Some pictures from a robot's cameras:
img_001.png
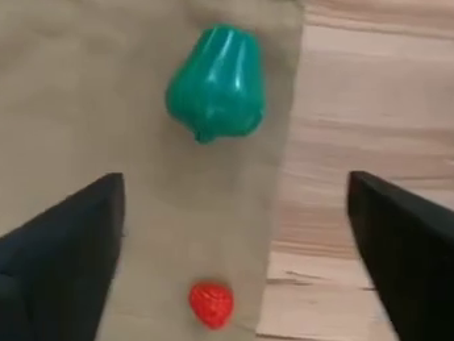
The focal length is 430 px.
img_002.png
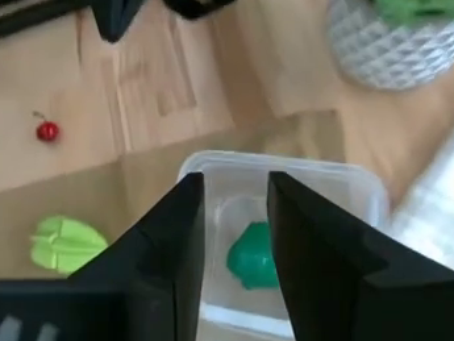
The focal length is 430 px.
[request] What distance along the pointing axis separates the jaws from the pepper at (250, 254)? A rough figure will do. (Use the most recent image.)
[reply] roughly 8 in
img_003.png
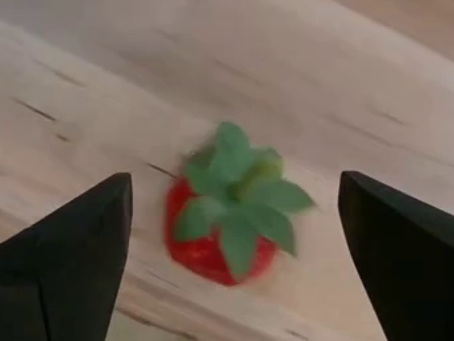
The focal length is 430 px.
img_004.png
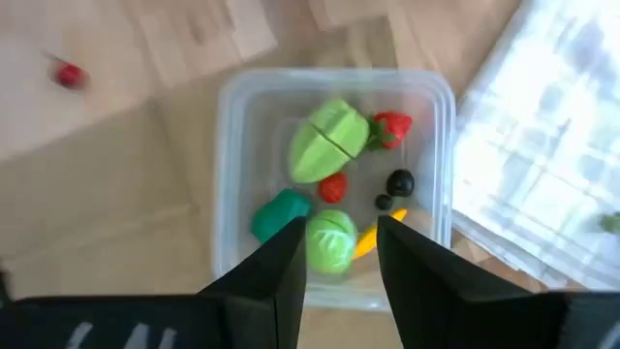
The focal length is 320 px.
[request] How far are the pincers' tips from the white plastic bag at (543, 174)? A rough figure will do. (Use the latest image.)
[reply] roughly 9 in
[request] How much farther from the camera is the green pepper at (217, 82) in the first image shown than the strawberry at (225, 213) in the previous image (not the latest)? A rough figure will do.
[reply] 3 in
